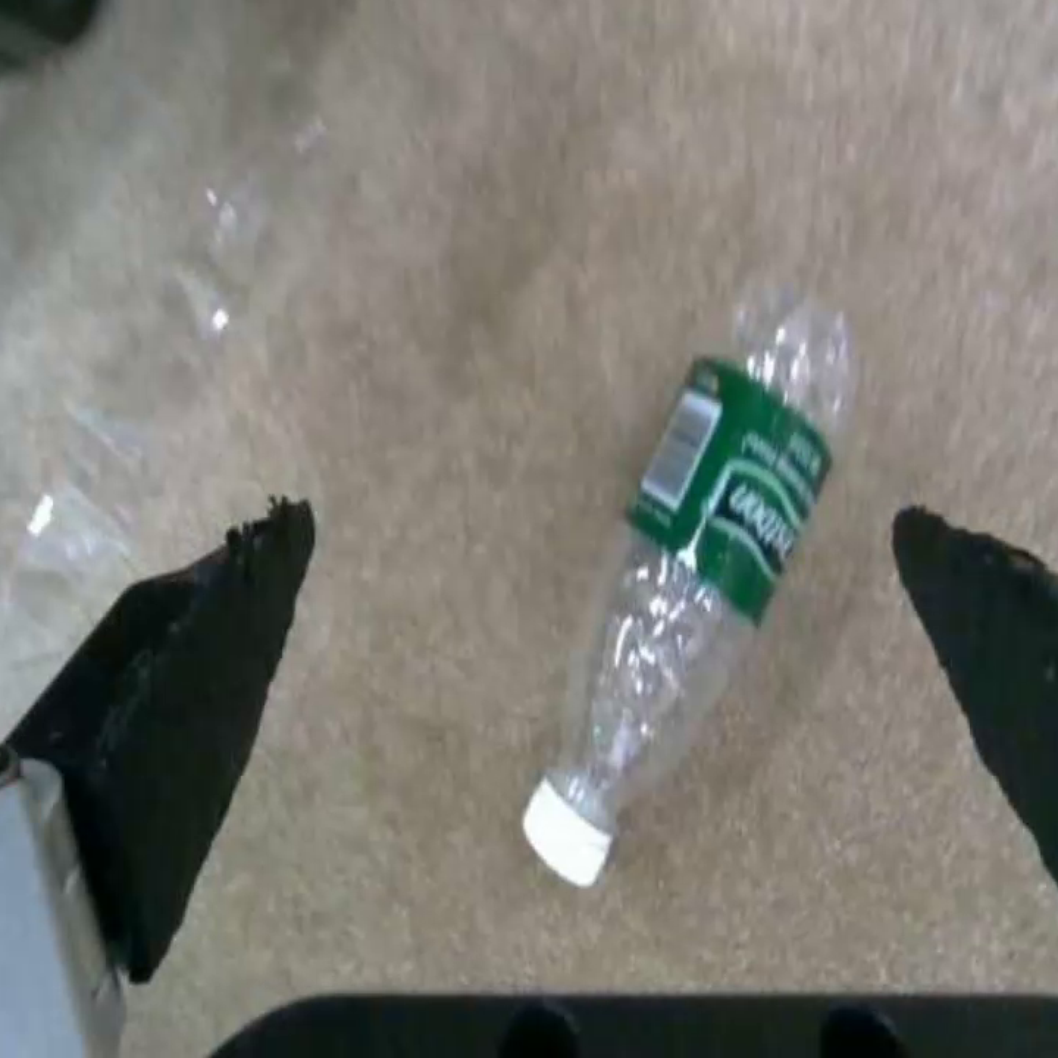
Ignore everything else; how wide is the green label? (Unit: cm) 5.6
